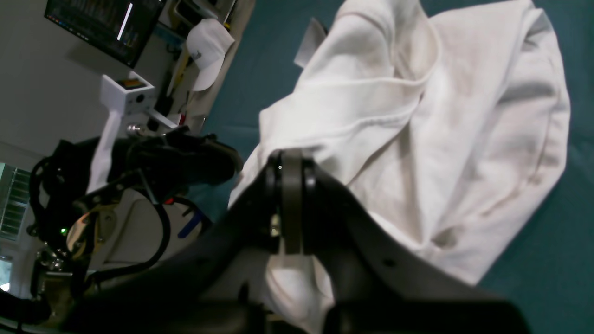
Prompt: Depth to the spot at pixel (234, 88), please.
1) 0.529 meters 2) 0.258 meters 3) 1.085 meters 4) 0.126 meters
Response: 1)

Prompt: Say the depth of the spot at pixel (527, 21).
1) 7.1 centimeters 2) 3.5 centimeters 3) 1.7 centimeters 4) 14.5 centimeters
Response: 4)

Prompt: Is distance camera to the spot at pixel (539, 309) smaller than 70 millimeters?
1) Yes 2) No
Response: 2)

